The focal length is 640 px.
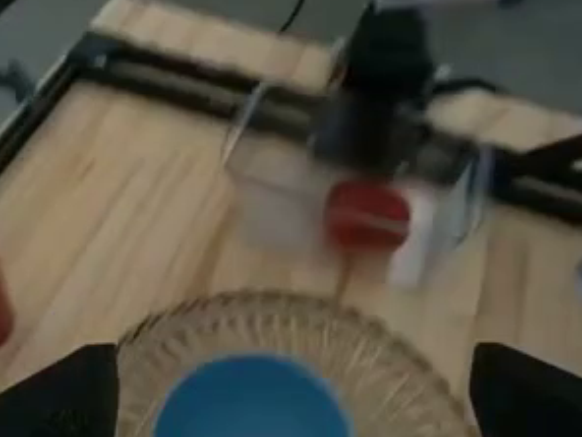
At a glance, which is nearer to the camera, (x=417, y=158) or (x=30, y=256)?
(x=30, y=256)

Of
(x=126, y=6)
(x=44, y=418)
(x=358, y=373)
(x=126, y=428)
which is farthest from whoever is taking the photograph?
(x=126, y=6)

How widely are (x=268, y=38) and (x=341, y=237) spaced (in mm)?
367

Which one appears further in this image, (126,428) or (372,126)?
(372,126)

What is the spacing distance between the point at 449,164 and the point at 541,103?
1.662 metres

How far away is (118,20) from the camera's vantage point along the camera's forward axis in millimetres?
878

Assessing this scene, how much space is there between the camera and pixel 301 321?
608 millimetres

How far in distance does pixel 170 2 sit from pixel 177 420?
2237mm

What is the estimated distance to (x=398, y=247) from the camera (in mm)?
643

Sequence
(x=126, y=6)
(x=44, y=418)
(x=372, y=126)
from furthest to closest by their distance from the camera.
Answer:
1. (x=126, y=6)
2. (x=372, y=126)
3. (x=44, y=418)

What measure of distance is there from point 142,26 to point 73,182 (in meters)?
0.287

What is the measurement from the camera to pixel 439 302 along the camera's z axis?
648mm

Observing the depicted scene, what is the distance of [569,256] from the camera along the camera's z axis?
2.321 feet

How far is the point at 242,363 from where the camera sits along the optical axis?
49.9 cm

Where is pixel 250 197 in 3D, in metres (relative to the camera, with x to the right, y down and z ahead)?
(-0.042, -0.020, 0.652)

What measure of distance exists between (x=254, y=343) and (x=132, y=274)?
14.3 cm

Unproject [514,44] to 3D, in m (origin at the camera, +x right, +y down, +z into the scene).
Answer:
(0.810, -0.630, 2.429)

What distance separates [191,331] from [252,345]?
0.191ft

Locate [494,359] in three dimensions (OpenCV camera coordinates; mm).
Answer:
(31, 22, 100)

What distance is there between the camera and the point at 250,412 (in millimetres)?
515

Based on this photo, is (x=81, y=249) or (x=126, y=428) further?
(x=81, y=249)

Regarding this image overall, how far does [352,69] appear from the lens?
686 mm

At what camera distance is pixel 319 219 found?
650 mm
